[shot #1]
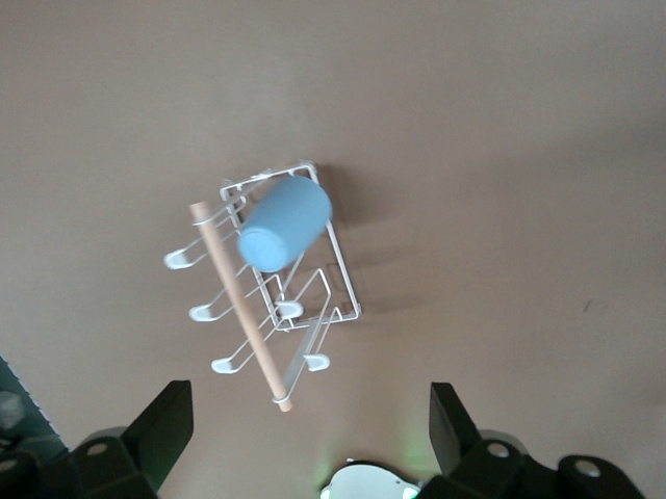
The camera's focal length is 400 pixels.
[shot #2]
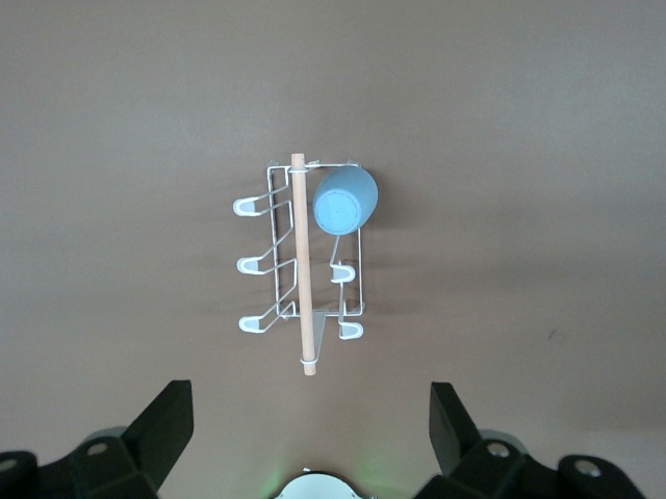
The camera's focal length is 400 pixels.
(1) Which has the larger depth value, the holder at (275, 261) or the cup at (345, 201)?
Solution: the holder
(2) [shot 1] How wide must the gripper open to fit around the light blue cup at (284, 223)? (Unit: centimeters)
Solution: 6.8 cm
